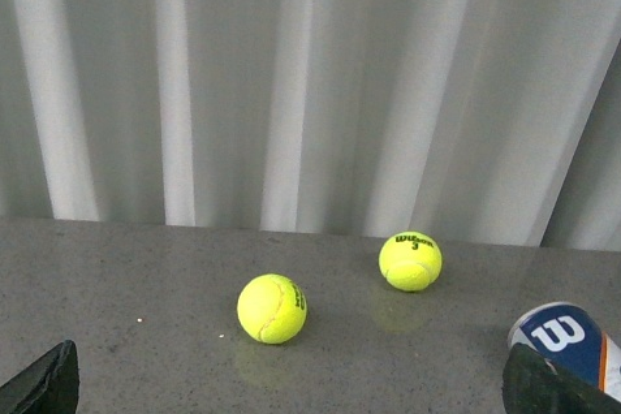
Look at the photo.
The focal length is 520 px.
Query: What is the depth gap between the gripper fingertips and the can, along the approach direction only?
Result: 259 millimetres
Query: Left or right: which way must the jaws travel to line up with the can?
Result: Right
